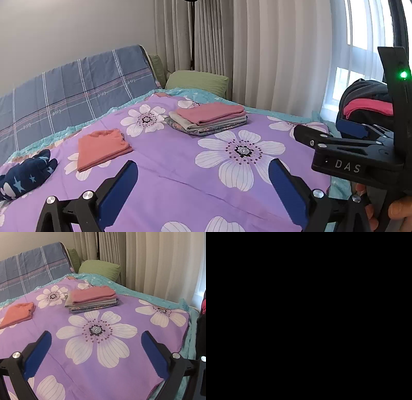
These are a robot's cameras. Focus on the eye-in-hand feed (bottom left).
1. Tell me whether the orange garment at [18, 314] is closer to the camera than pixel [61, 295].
yep
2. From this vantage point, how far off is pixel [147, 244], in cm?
The camera is 72.8 centimeters from pixel [147, 244].
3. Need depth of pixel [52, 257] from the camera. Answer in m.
Around 1.049 meters.
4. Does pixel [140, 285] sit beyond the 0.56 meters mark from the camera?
yep
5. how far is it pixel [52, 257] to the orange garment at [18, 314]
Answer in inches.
~33.7 inches
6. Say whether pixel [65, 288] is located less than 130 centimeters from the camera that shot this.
yep
